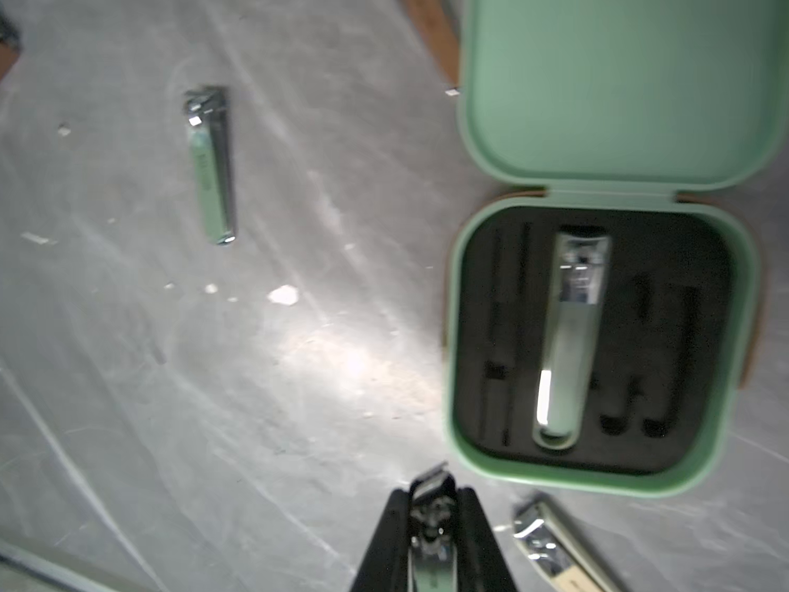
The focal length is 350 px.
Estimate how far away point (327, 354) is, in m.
0.166
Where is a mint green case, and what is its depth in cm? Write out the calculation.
Location: (626, 102)
Edges: (461, 230), (757, 249)
Span in the image = √((757 − 461)² + (249 − 230)²) = 297 px
True span ≈ 10.5 cm
Distance = focal length × true span ÷ span in the image = 350 × 10.5 ÷ 297 = 12.4 cm
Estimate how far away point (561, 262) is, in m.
0.134
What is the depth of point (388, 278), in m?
0.156
